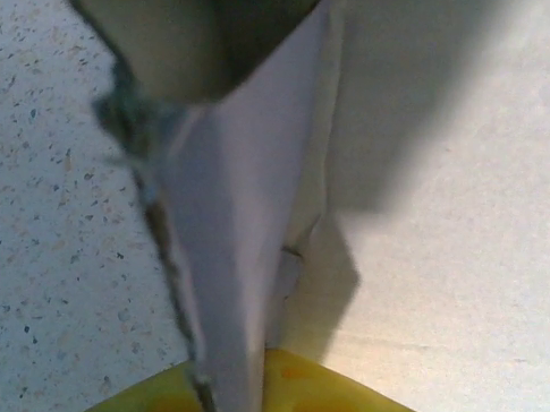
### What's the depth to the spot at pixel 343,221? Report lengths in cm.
About 13.8 centimeters.

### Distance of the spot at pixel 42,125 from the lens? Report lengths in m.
About 0.170 meters.

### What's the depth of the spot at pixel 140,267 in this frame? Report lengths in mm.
About 148 millimeters.

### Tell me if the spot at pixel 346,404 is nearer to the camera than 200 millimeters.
Yes.

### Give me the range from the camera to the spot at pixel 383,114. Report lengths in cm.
About 14.4 centimeters.

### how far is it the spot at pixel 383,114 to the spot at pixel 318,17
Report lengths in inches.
About 1.5 inches.

